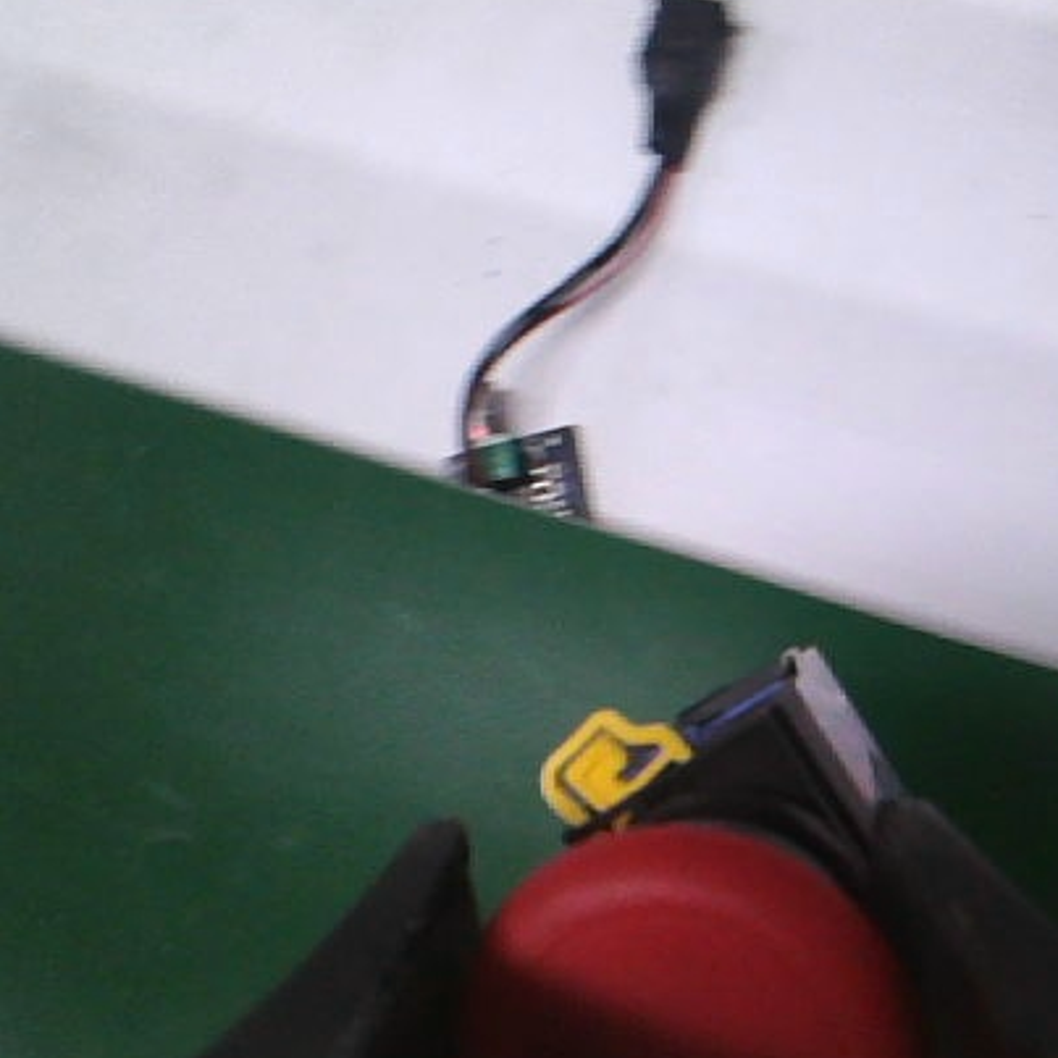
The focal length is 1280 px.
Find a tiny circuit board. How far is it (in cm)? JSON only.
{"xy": [526, 460], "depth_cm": 31.3}
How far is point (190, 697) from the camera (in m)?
0.27
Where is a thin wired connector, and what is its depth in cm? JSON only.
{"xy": [592, 279], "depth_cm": 31.8}
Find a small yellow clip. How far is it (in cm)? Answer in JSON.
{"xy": [610, 765], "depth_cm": 13.5}
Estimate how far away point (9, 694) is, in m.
0.27
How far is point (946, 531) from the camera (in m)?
0.31
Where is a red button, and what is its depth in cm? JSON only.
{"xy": [697, 1038], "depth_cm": 9.0}
